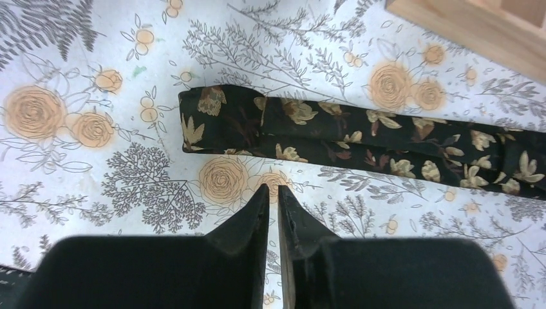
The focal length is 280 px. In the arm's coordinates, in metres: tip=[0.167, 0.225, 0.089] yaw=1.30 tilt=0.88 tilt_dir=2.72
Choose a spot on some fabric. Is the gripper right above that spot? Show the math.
Fabric: at (467, 154)
Where the gripper would land: (257, 178)
Gap right in the picture ≈ 0.192 m
Gap up in the picture ≈ 0.018 m
Picture right, in the arm's axes = (cos(yaw), sin(yaw)) = (cos(1.30), sin(1.30)) = (0.267, 0.964)
Picture up, in the arm's axes = (-sin(yaw), cos(yaw)) = (-0.964, 0.267)
Move = gap right × picture right + gap up × picture up = 0.192 × (0.267, 0.964) + 0.018 × (-0.964, 0.267) = (0.034, 0.190) m
Goal = tip + move = (0.167, 0.225) + (0.034, 0.190) = (0.201, 0.415) m
Distance to move = √(0.034² + 0.190²) = 0.193 m
Lined up (within 0.02 m)? 0.193 ≥ 0.02, so no
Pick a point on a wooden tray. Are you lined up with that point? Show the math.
Wooden tray: at (495, 27)
Where the gripper would land: (257, 178)
Gap right in the picture ≈ 0.194 m
Gap up in the picture ≈ 0.123 m
Picture right, in the arm's axes = (cos(yaw), sin(yaw)) = (cos(1.30), sin(1.30)) = (0.267, 0.964)
Picture up, in the arm's axes = (-sin(yaw), cos(yaw)) = (-0.964, 0.267)
Move = gap right × picture right + gap up × picture up = 0.194 × (0.267, 0.964) + 0.123 × (-0.964, 0.267) = (-0.067, 0.220) m
Goal = tip + move = (0.167, 0.225) + (-0.067, 0.220) = (0.100, 0.445) m
Distance to move = √((-0.067)² + 0.220²) = 0.230 m
Lined up (within 0.02 m)? 0.230 ≥ 0.02, so no
